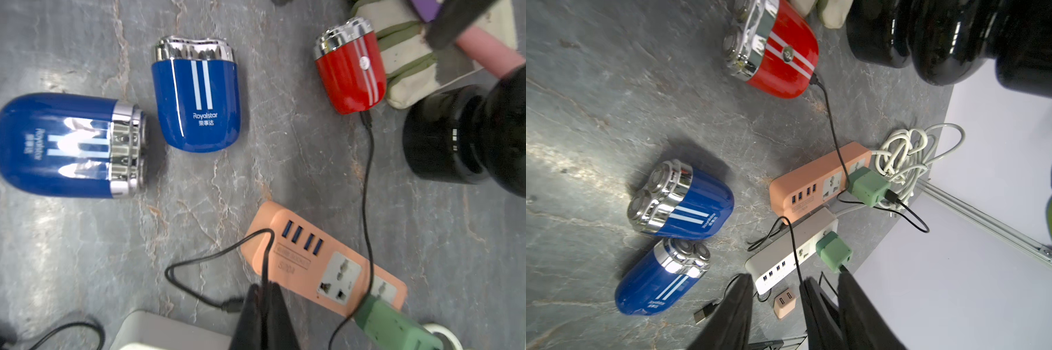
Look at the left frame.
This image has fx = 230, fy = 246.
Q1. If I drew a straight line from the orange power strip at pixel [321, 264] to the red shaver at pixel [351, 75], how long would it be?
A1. 14.4 centimeters

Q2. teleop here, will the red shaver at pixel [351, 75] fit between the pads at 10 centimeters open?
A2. yes

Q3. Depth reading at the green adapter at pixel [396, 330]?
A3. 16.5 centimeters

